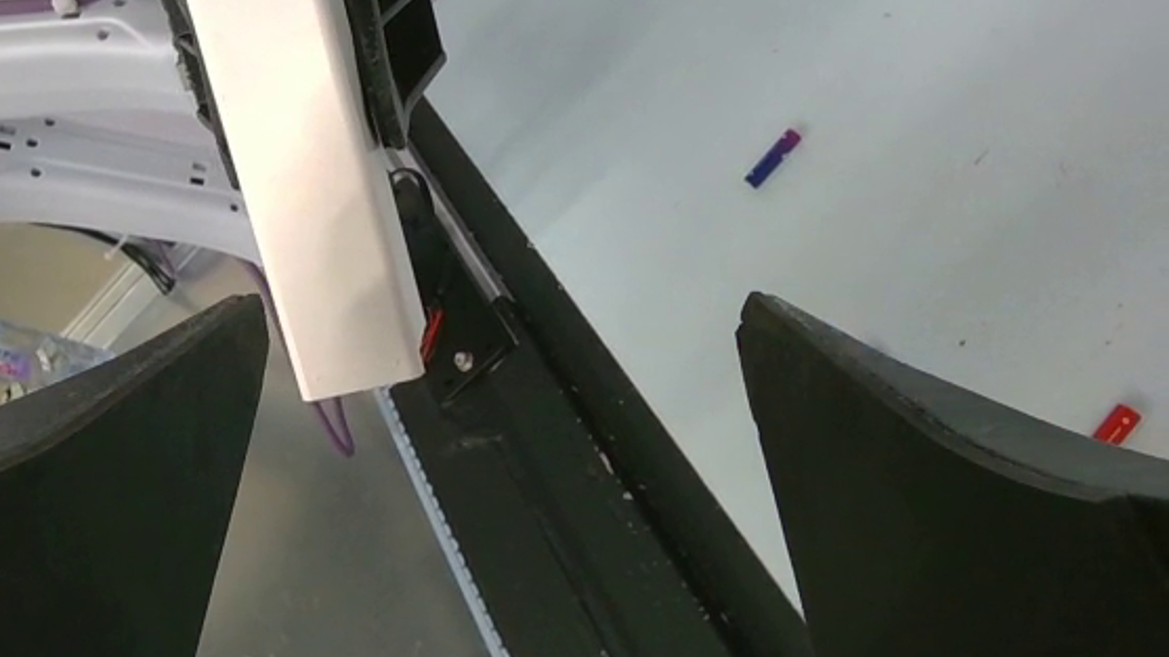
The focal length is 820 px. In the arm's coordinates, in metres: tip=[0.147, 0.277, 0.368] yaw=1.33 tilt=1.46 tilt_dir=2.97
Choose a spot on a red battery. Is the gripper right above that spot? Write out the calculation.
Red battery: at (1119, 422)
Spot straight below the gripper: (901, 562)
Gap right in the image ≈ 0.107 m
Gap up in the image ≈ 0.048 m
Image right, in the arm's axes = (cos(yaw), sin(yaw)) = (cos(1.33), sin(1.33)) = (0.238, 0.971)
Image up, in the arm's axes = (-sin(yaw), cos(yaw)) = (-0.971, 0.238)
Move = gap right × image right + gap up × image up = 0.107 × (0.238, 0.971) + 0.048 × (-0.971, 0.238) = (-0.021, 0.115) m
Goal = tip + move = (0.147, 0.277) + (-0.021, 0.115) = (0.126, 0.392) m
Distance to move = √((-0.021)² + 0.115²) = 0.117 m
Lined up (within 0.02 m)? 0.117 ≥ 0.02, so no
